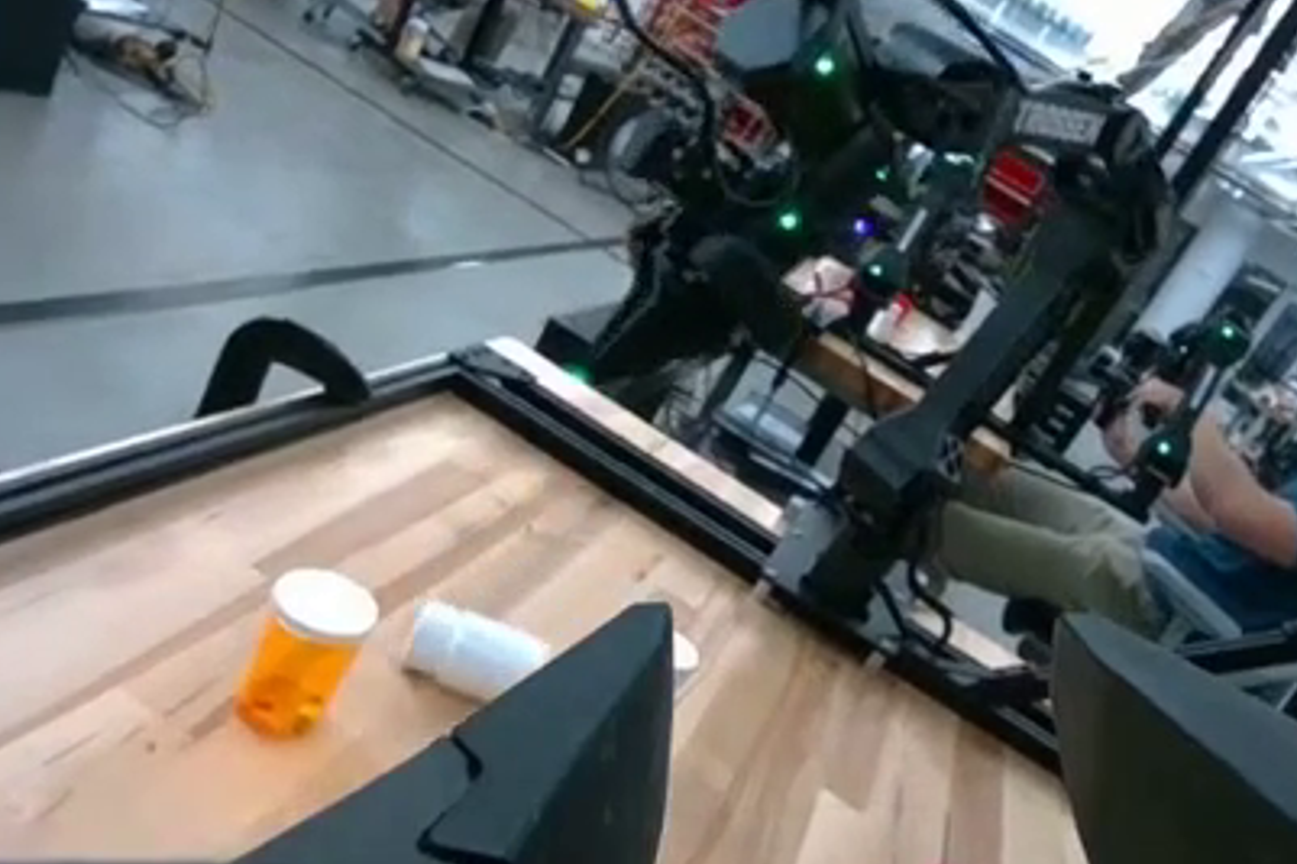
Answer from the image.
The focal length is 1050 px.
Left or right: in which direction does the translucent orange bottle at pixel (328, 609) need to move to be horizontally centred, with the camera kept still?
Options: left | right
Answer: right
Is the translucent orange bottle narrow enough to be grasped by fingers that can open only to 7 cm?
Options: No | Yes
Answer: Yes
